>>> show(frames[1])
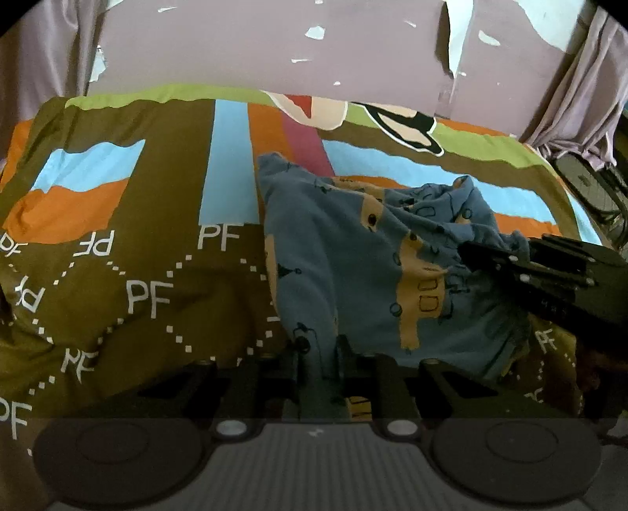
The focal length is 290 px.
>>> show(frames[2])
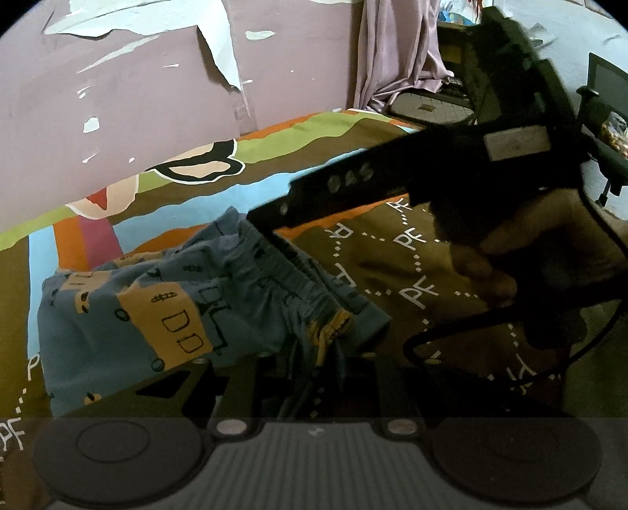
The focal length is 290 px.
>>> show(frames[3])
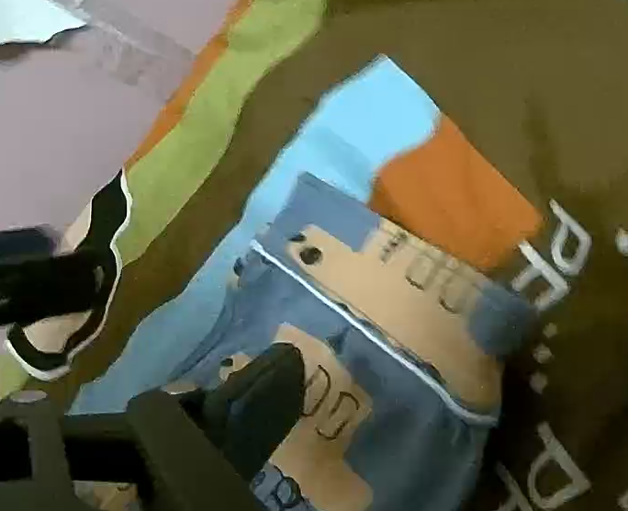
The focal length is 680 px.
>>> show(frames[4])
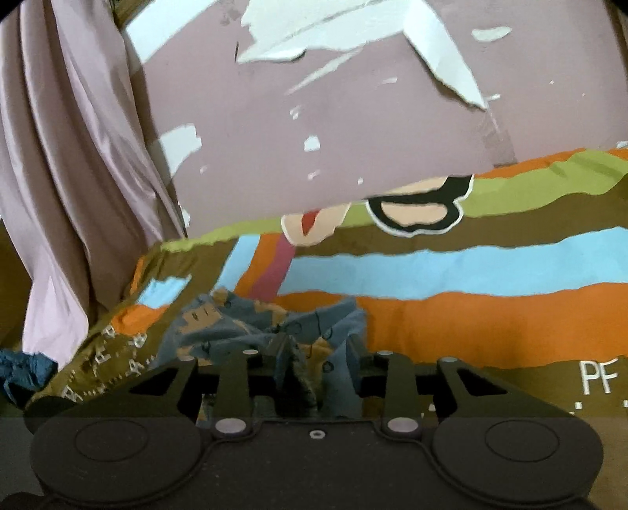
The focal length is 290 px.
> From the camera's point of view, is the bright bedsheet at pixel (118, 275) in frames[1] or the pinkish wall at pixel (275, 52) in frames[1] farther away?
The pinkish wall is further away.
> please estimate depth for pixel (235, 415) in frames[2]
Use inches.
Estimated at 2.6 inches.
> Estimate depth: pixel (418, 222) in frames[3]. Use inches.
Close to 9.0 inches.
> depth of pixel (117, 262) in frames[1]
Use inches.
The camera is 6.6 inches from pixel (117, 262) in frames[1].
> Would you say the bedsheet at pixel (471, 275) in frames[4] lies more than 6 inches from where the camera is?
Yes
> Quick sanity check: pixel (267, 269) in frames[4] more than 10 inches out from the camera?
Yes
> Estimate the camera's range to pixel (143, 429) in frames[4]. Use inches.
It's 1.8 inches away.
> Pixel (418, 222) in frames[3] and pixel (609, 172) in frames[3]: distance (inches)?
It comes to 2.9 inches.
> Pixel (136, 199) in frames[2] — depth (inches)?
Its depth is about 12.3 inches.
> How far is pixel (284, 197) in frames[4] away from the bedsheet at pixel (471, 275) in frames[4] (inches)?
About 14.1 inches apart.
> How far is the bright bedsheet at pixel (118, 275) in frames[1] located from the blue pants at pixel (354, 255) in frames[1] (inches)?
Around 6.2 inches, point to point.
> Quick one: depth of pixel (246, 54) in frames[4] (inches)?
Maybe 14.3 inches.
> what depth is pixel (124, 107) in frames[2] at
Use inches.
12.7 inches, roughly.
